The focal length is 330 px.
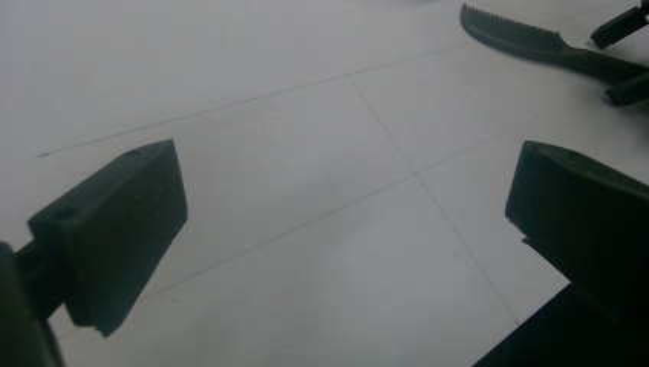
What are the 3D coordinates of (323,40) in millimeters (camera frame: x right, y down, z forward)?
(1, -114, 264)

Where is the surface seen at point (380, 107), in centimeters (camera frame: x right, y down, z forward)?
(4.2, -5.5, 24.4)

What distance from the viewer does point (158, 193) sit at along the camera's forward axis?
0.254 ft

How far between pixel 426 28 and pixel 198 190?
251 millimetres

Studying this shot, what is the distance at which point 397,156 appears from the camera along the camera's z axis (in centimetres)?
22.6

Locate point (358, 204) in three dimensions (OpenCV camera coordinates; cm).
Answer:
(2.2, 1.3, 20.2)

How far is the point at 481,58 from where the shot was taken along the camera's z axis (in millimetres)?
300

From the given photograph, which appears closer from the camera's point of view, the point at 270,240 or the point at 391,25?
the point at 270,240

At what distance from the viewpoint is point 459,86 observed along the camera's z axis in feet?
0.904

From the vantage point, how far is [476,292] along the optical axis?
0.636ft

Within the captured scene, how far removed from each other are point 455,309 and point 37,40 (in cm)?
29.6

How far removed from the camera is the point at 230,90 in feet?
0.717

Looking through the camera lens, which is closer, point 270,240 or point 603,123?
point 270,240

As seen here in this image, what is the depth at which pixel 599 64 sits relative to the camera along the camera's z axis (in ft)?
1.049

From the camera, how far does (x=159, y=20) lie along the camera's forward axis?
9.18 inches

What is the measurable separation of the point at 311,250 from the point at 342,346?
5.0cm

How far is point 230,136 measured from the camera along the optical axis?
20.3cm

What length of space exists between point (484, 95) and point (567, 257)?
24.0cm

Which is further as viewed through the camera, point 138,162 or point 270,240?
point 270,240

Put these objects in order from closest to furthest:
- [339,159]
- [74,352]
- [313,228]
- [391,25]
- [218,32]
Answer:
[74,352] → [313,228] → [339,159] → [218,32] → [391,25]

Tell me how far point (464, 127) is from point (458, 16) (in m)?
0.143

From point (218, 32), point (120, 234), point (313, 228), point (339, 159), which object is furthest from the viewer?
point (218, 32)

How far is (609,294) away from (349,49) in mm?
243
